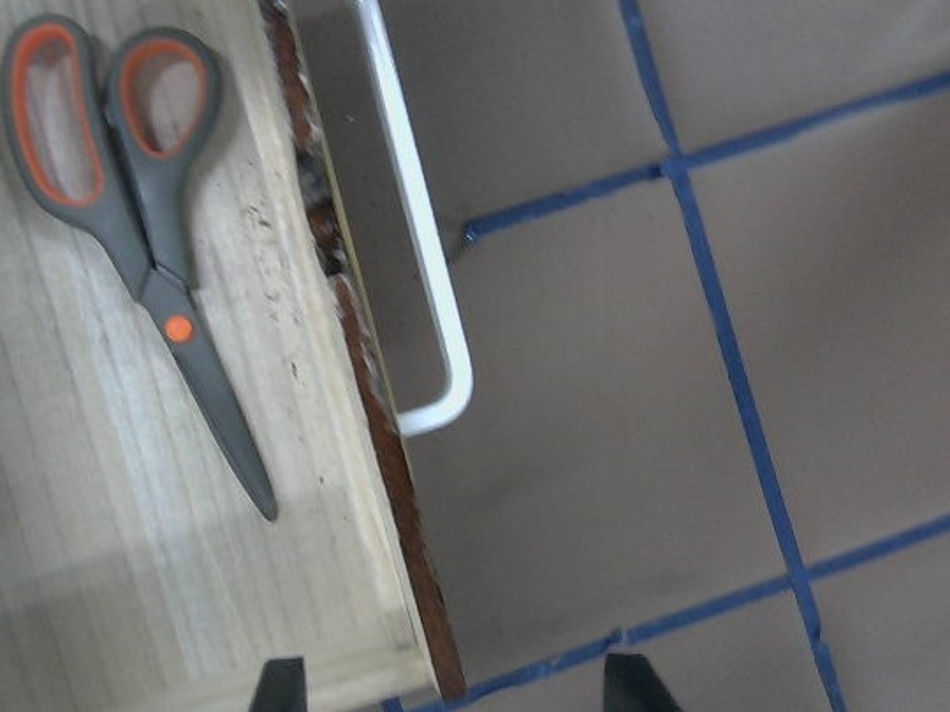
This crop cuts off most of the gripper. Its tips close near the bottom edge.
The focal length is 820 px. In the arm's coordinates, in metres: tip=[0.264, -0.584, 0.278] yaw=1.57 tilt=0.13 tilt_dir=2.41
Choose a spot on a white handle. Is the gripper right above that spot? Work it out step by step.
White handle: at (421, 224)
Spot straight below the gripper: (405, 583)
Error right in the image ≈ 0.012 m
Error up in the image ≈ 0.120 m
Image right, in the arm's axes = (cos(yaw), sin(yaw)) = (cos(1.57), sin(1.57)) = (0.001, 1.000)
Image up, in the arm's axes = (-sin(yaw), cos(yaw)) = (-1.000, 0.001)
Move = error right · image right + error up · image up = 0.012 · (0.001, 1.000) + 0.120 · (-1.000, 0.001) = (-0.120, 0.012) m
Goal = tip + move = (0.264, -0.584) + (-0.120, 0.012) = (0.144, -0.572) m
Distance to move = √((-0.120)² + 0.012²) = 0.121 m
Lined up (within 0.02 m)? 0.121 ≥ 0.02, so no
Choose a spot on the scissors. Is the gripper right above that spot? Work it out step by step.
Scissors: at (125, 203)
Spot straight below the gripper: (405, 583)
Error right in the image ≈ -0.094 m
Error up in the image ≈ 0.132 m
Image right, in the arm's axes = (cos(yaw), sin(yaw)) = (cos(1.57), sin(1.57)) = (0.001, 1.000)
Image up, in the arm's axes = (-sin(yaw), cos(yaw)) = (-1.000, 0.001)
Move = error right · image right + error up · image up = -0.094 · (0.001, 1.000) + 0.132 · (-1.000, 0.001) = (-0.132, -0.094) m
Goal = tip + move = (0.264, -0.584) + (-0.132, -0.094) = (0.132, -0.678) m
Distance to move = √((-0.132)² + (-0.094)²) = 0.162 m
Lined up (within 0.02 m)? 0.162 ≥ 0.02, so no
